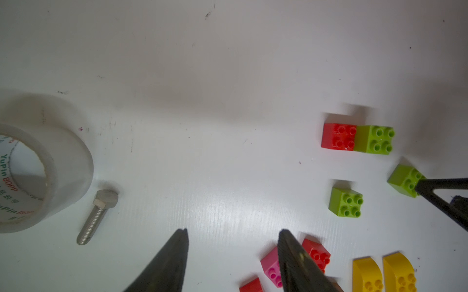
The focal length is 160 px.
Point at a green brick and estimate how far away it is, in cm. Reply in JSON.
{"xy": [346, 201], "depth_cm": 21.7}
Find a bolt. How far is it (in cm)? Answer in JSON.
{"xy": [106, 199], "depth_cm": 18.5}
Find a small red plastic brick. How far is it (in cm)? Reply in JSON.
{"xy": [338, 135], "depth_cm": 21.2}
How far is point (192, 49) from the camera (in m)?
0.195
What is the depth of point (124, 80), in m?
0.190
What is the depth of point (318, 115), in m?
0.222
